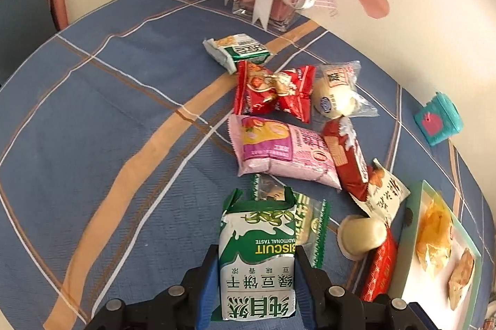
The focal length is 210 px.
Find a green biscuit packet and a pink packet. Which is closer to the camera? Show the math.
Green biscuit packet: pixel (258, 237), depth ~ 10.7 cm
Pink packet: pixel (276, 148), depth ~ 16.5 cm
Depths: 10.7 < 16.5
Closer: green biscuit packet
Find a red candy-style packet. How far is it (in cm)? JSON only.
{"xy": [339, 135], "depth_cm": 17.7}
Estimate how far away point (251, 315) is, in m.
0.103
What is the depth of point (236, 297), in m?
0.103
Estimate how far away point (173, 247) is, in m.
0.157
